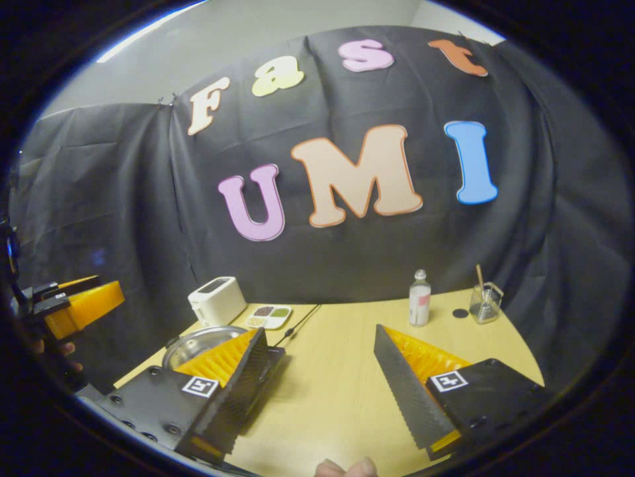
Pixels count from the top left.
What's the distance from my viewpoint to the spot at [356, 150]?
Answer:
Approximately 25.3 in.
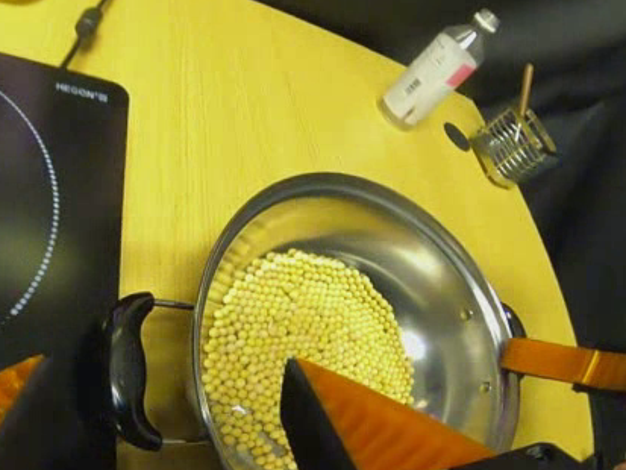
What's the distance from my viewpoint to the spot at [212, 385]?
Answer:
Approximately 9.9 in.
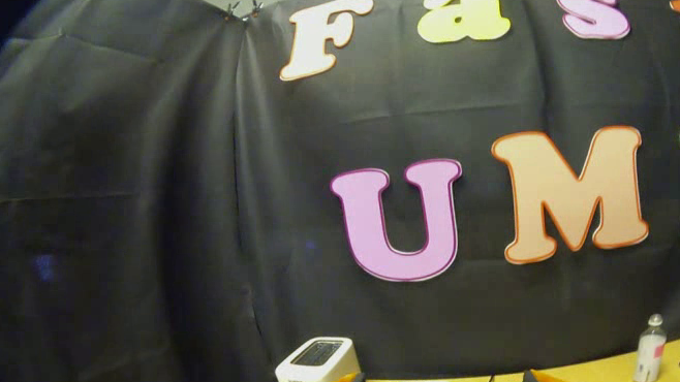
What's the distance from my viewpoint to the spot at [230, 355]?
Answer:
Approximately 29.3 in.
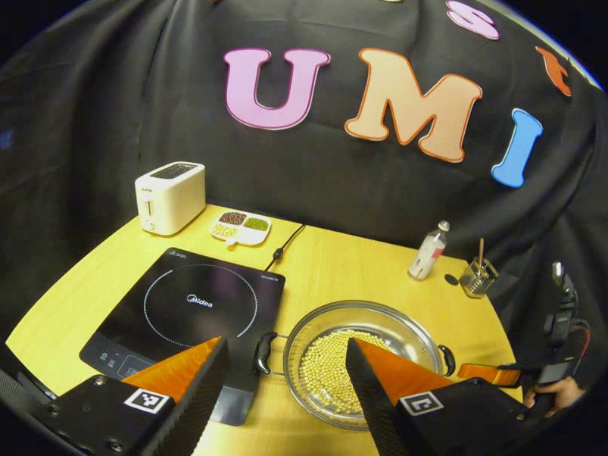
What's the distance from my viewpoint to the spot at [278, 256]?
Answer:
Approximately 21.2 in.
